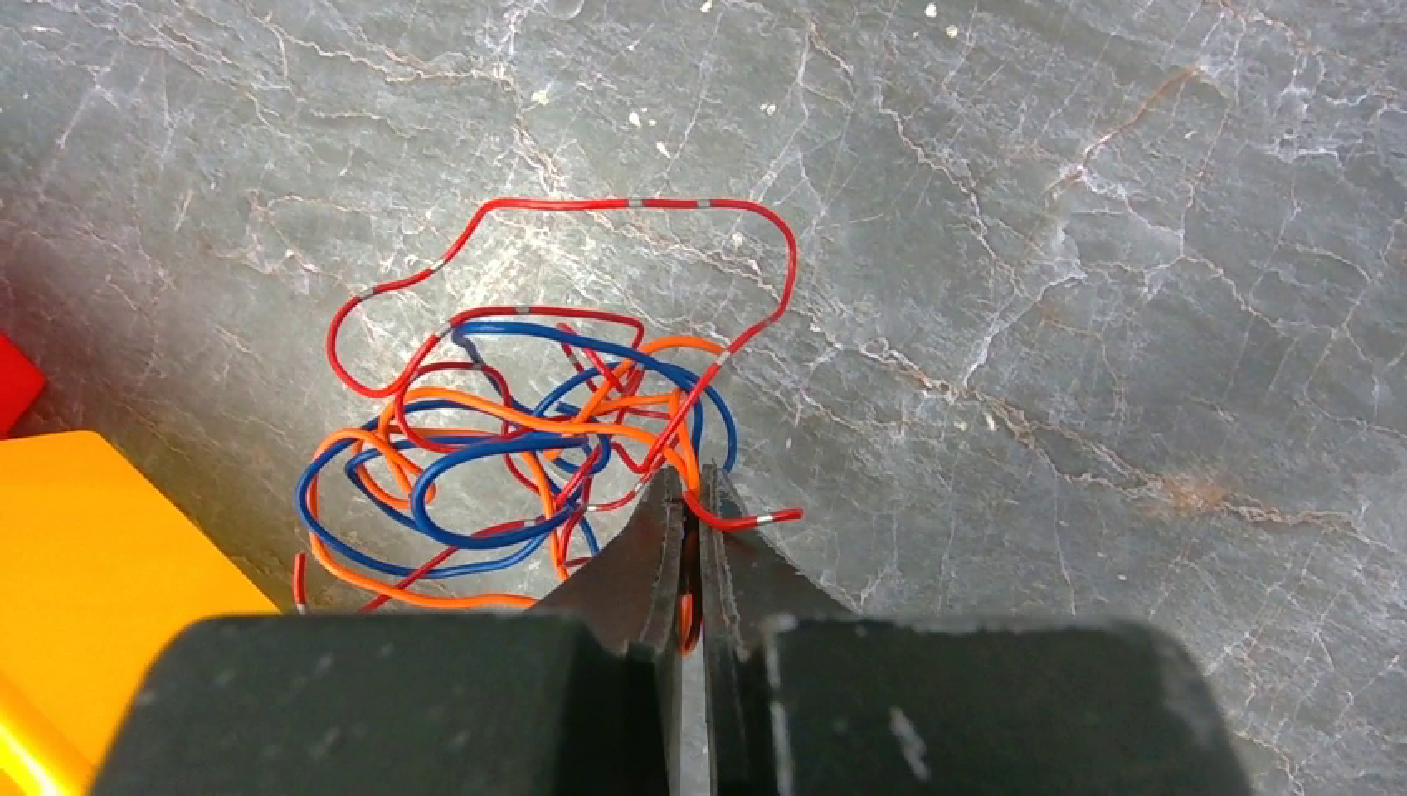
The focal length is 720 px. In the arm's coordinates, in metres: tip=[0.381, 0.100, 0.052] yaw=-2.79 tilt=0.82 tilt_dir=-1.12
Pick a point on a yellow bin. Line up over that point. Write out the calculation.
Yellow bin: at (83, 564)
Going straight down, the gripper lands at: (711, 453)
Offset right in the image: about -0.150 m
Offset up in the image: about -0.024 m
Image right, in the arm's axes = (cos(yaw), sin(yaw)) = (cos(-2.79), sin(-2.79)) = (-0.939, -0.344)
Image up, in the arm's axes = (-sin(yaw), cos(yaw)) = (0.344, -0.939)
Move = offset right * image right + offset up * image up = -0.150 * (-0.939, -0.344) + (-0.024) * (0.344, -0.939) = (0.133, 0.074) m
New position = tip + move = (0.381, 0.100) + (0.133, 0.074) = (0.514, 0.174) m
Distance to move = sqrt(0.133^2 + 0.074^2) = 0.152 m
Already lined up (within 0.02 m)? 0.152 >= 0.02, so no
